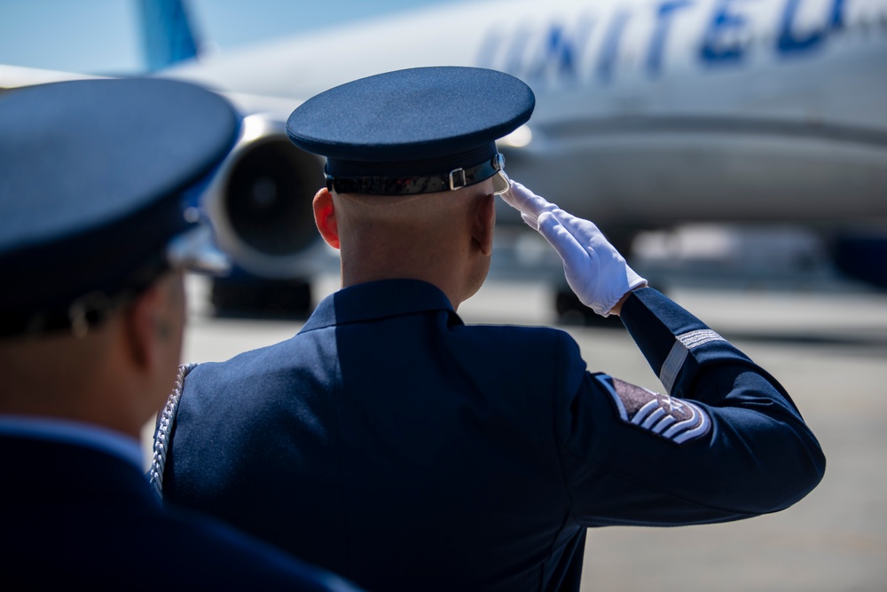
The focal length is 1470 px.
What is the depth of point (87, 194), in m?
1.170
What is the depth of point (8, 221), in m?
1.150
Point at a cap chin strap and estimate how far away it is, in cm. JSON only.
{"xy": [420, 181], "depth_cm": 155.6}
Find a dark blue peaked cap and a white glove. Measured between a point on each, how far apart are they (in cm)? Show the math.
Dark blue peaked cap: at (412, 129), depth ≈ 156.4 cm
White glove: at (578, 250), depth ≈ 171.4 cm
Gap across the image ≈ 22.8 cm
Depth gap = 171.4 − 156.4 = 15.0 cm
Straight-line distance = √(gap across the image² + depth gap²) = √(22.8² + 15.0²) = 27.3 cm
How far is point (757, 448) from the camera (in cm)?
151.2
